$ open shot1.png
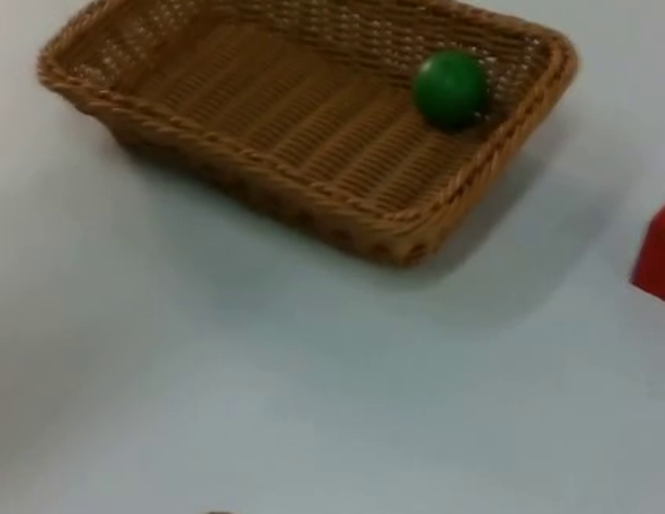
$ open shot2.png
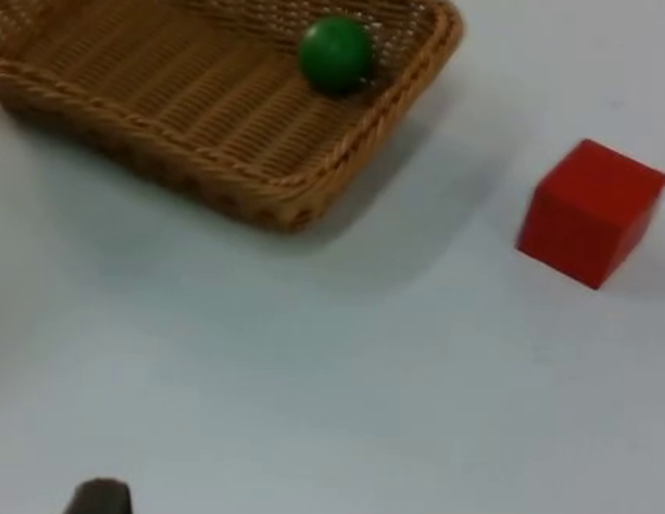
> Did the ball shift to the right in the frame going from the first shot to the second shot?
no
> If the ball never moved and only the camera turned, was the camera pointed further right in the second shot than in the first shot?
yes
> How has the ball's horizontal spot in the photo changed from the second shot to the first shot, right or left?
right
